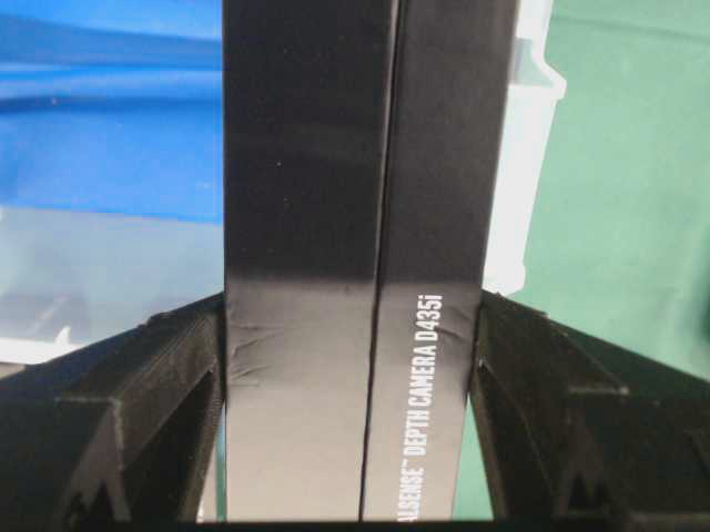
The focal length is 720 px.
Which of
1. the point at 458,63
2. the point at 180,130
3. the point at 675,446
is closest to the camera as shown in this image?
the point at 675,446

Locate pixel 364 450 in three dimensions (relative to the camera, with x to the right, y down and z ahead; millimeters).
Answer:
(3, 37, 152)

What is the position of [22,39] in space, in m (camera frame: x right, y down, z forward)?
(-0.162, -0.117, 0.355)

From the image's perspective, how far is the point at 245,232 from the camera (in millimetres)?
132

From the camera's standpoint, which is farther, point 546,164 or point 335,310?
point 546,164

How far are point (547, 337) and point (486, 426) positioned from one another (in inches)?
1.28

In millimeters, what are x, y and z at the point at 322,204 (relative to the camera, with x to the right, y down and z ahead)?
(-5, -13, 131)

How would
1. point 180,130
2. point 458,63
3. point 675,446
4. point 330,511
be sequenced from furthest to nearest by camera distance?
1. point 180,130
2. point 330,511
3. point 458,63
4. point 675,446

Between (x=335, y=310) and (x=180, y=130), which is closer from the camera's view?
(x=335, y=310)

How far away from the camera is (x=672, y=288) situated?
467 mm

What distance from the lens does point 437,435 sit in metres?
0.15

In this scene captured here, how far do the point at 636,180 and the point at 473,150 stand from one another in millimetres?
347

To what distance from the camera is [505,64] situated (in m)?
0.12

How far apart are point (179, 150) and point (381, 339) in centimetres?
27.7

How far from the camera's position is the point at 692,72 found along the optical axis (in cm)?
41.6

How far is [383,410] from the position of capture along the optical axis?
0.15 m

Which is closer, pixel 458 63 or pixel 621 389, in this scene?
pixel 621 389

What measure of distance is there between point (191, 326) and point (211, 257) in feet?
0.96

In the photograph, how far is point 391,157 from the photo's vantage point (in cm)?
12.9

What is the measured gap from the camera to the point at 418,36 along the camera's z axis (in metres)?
0.12

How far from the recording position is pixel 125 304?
0.41m

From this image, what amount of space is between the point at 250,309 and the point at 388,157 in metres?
0.04

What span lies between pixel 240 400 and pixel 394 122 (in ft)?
0.21
